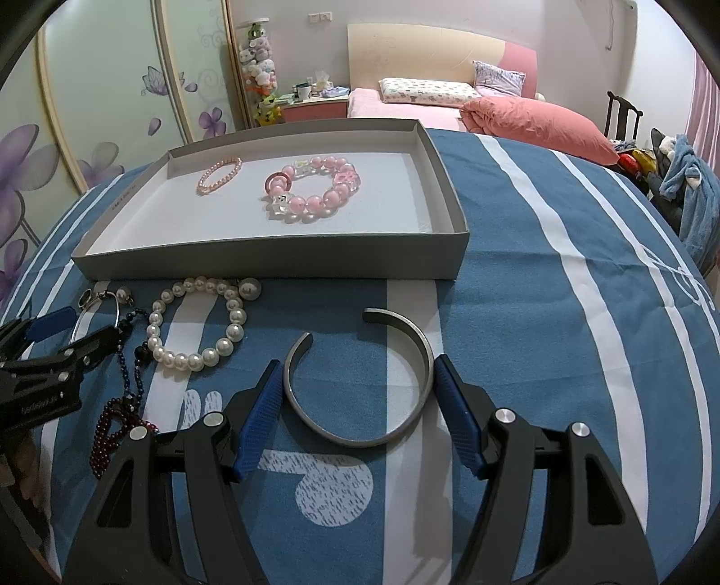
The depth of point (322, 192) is 21.6 cm.
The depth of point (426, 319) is 14.0 cm.
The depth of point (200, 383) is 12.0 cm.
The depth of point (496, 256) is 16.6 cm.
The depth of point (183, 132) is 113.1 cm.
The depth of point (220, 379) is 12.1 cm.
